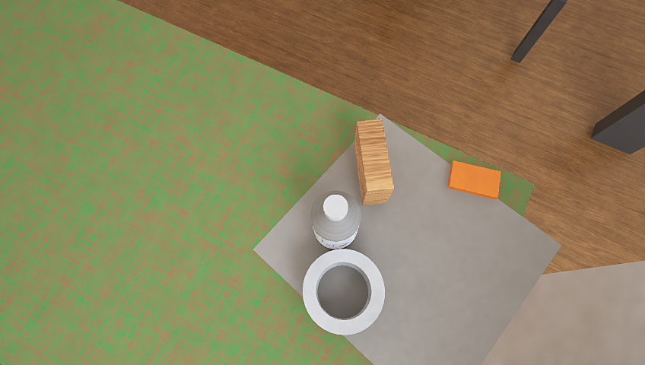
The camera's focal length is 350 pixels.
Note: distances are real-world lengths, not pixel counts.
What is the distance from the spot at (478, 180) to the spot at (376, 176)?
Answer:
7 inches
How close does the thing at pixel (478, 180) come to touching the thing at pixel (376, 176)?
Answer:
4 inches
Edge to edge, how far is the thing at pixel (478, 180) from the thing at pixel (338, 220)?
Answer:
6 inches
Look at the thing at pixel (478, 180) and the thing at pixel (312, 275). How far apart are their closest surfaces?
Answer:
7 inches
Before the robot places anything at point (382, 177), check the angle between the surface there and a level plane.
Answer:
0°
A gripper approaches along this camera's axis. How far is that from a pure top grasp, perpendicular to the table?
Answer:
19°
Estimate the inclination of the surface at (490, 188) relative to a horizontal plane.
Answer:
0°
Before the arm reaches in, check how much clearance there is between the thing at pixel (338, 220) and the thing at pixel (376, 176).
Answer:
1 inch
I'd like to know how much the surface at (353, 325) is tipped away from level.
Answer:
0°
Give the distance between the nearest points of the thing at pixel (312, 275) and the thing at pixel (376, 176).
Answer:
3 inches
